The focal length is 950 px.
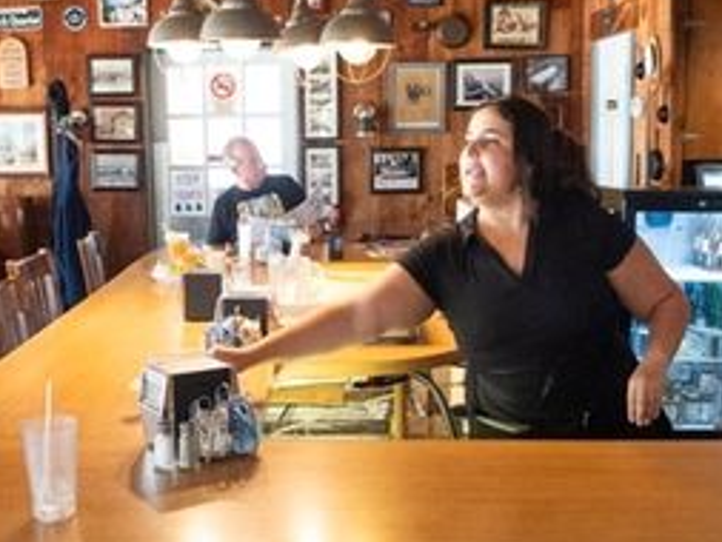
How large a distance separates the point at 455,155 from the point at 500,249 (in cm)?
422

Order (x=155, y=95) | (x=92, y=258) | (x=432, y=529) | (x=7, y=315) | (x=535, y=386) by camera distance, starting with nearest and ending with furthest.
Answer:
1. (x=432, y=529)
2. (x=535, y=386)
3. (x=7, y=315)
4. (x=92, y=258)
5. (x=155, y=95)

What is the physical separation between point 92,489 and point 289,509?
33 cm

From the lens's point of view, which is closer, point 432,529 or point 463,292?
point 432,529

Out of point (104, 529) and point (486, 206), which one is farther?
point (486, 206)

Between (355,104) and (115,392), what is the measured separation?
4.60m

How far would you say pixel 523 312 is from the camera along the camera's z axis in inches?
89.1

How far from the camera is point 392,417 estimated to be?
2.18m

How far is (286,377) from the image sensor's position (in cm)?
261

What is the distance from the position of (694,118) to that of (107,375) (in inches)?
151

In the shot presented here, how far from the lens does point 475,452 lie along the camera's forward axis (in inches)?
65.1

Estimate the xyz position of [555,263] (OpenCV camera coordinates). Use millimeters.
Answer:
(454, -17, 2265)

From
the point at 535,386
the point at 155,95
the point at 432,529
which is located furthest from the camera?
the point at 155,95

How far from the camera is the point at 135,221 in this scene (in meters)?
6.75

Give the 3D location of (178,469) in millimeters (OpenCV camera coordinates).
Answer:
(-303, 327, 1553)

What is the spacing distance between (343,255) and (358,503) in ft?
11.4

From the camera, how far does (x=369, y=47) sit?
3721 millimetres

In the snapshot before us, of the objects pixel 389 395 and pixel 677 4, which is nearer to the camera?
pixel 389 395

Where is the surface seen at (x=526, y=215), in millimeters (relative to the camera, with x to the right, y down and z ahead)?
(398, -136, 2325)

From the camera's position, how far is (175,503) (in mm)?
1427

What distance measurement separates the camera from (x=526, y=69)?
6426mm

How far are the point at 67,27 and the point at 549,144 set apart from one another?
501cm

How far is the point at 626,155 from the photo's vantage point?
5.39 meters
